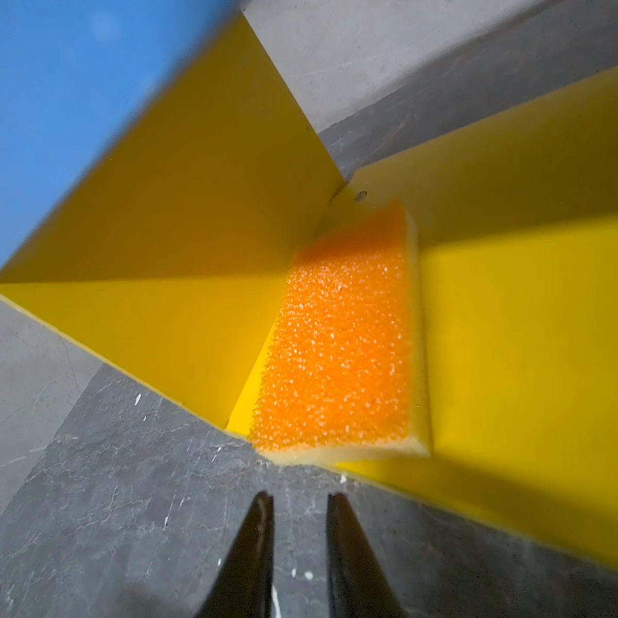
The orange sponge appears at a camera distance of 12.9 centimeters.
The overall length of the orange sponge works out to 11.1 centimeters.
